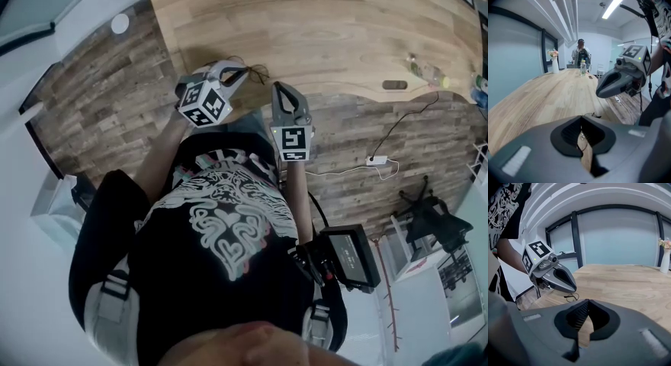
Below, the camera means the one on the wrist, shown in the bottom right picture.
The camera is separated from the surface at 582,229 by 88 centimeters.
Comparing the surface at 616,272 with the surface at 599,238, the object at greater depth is the surface at 599,238.
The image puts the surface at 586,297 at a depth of 21 centimeters.
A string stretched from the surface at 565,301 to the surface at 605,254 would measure 100 centimeters.
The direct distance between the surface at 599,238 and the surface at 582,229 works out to 39 centimeters.
